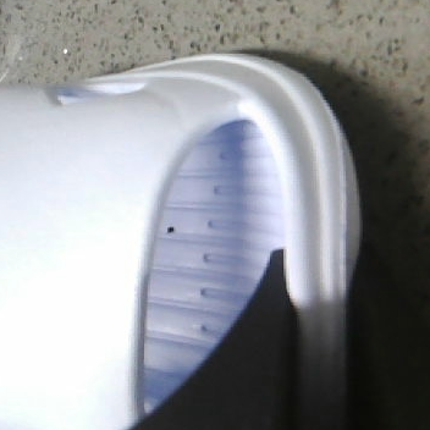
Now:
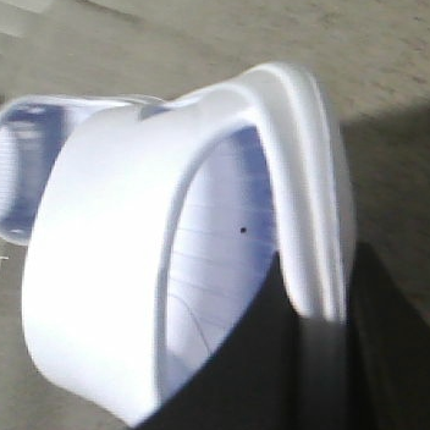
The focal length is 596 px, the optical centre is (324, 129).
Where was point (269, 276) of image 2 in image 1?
on the gripper
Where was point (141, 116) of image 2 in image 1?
moved
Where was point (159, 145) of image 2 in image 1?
moved
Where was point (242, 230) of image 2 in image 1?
moved
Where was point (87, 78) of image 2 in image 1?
out of view
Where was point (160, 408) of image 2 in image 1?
on the gripper
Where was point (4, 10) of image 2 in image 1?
out of view
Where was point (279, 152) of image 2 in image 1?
moved
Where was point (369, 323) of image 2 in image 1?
on the gripper
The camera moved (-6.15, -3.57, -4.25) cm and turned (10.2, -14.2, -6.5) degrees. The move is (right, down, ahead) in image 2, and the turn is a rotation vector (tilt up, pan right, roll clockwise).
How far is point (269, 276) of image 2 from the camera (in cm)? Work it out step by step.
In image 1: it moves with the camera, so can't triangulate
Depth by eye: about 10.1 cm
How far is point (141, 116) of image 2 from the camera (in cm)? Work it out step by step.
In image 1: it moved, so can't triangulate
Depth by eye: about 13.6 cm
